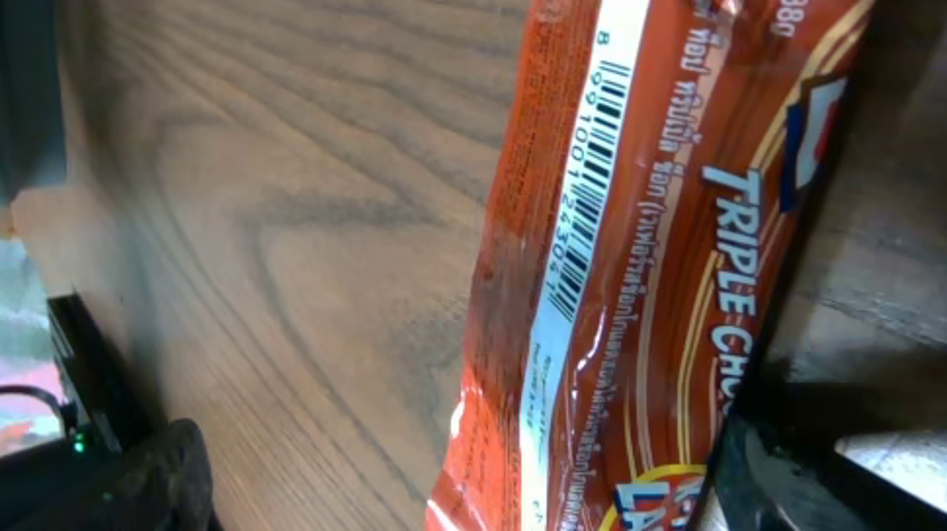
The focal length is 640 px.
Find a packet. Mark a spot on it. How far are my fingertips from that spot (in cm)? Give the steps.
Where the fingertips would meet: pixel (459, 464), depth ≈ 9.5 cm
Packet: pixel (703, 0), depth ≈ 6.6 cm
Ahead = object depth − fingertip depth = 6.6 − 9.5 = -2.9 cm
Right of the fingertips ≈ 2.6 cm
Down from the fingertips ≈ -5.9 cm
Straight-line distance = √(ahead² + right² + down²) = √((-2.9)² + 2.6² + (-5.9)²) = 7.1 cm
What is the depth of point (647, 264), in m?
0.075
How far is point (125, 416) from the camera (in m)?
0.374
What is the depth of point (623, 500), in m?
0.085
